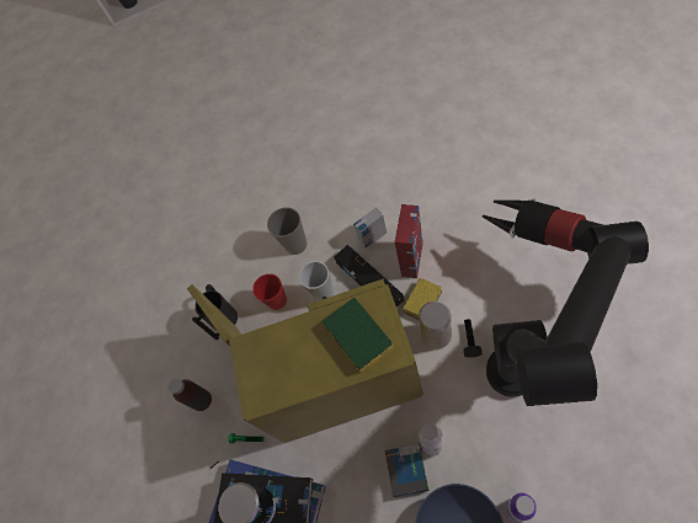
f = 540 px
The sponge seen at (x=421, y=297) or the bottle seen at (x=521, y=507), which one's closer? The bottle
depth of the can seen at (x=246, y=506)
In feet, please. Around 3.1 ft
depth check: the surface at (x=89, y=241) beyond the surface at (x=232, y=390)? Yes
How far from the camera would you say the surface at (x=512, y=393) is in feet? Around 3.6 ft
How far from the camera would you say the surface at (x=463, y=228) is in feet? Around 4.3 ft
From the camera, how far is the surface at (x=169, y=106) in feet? Around 5.5 ft
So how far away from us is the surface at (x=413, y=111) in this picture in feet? Around 4.9 ft
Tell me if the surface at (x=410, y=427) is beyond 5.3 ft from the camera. No
